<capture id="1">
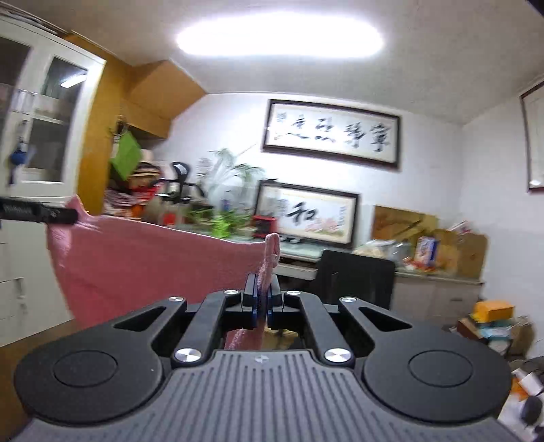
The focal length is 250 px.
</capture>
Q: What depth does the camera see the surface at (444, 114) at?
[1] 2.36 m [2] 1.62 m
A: [2]
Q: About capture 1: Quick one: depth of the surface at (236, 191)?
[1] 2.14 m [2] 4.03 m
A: [1]
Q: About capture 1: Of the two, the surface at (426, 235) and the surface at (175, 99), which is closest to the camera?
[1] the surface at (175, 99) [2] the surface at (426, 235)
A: [2]
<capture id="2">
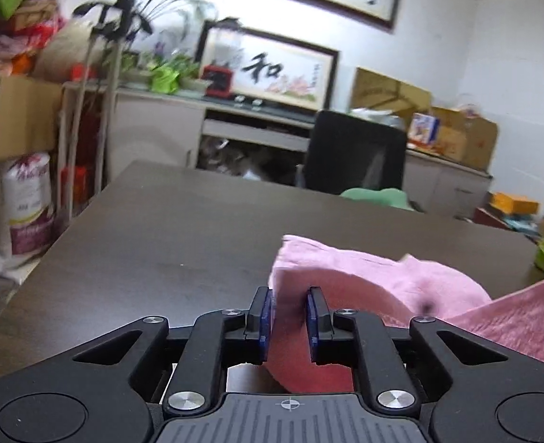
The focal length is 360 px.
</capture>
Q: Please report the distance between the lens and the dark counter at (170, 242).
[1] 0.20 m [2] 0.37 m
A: [2]
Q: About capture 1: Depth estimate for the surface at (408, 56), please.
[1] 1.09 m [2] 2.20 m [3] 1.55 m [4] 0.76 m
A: [1]
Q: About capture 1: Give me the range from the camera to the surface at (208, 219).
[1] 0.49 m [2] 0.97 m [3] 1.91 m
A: [3]
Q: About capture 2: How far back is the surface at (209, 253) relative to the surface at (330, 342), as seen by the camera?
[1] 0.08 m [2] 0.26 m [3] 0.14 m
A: [2]
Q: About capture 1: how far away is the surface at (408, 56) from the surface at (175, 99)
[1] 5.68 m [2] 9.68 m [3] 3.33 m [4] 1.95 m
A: [4]
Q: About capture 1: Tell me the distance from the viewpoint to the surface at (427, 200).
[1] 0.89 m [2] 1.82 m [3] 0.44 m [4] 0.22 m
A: [2]
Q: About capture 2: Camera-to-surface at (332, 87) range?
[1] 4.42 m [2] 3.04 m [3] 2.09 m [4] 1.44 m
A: [3]
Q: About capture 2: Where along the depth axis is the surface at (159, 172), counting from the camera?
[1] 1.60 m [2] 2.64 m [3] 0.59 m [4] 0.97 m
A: [3]
